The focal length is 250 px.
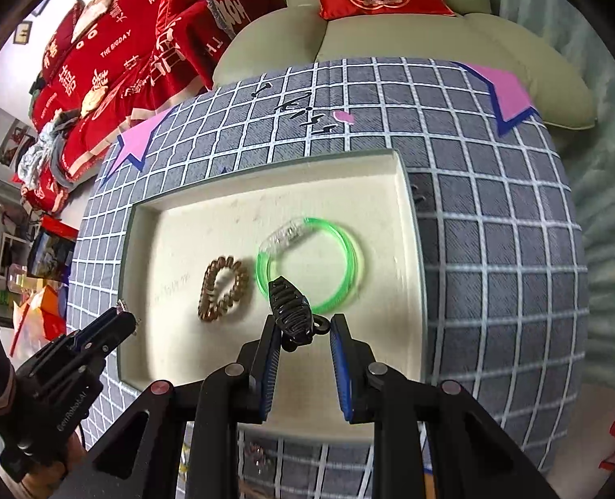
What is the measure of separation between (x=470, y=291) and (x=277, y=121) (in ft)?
0.836

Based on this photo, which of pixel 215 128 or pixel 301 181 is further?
pixel 215 128

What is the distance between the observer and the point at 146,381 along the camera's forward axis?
0.209m

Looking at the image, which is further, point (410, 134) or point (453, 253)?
point (410, 134)

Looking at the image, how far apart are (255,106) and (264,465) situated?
1.307 ft

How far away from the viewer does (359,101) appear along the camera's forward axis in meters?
0.232

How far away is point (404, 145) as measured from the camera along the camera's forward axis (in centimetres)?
20.7

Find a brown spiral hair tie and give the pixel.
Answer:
(222, 289)

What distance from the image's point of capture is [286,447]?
16.4cm

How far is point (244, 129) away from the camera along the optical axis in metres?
0.263

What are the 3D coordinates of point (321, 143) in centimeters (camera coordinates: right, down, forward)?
(1.4, -10.5, 22.9)

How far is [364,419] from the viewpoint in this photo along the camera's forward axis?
6.0cm

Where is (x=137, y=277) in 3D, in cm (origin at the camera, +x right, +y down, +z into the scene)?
(-20.0, 3.1, 24.0)

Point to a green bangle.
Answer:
(310, 263)

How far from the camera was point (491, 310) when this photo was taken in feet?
0.502

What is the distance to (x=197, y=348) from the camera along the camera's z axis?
20.5cm

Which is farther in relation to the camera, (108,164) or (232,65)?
(232,65)

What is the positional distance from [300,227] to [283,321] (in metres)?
0.108
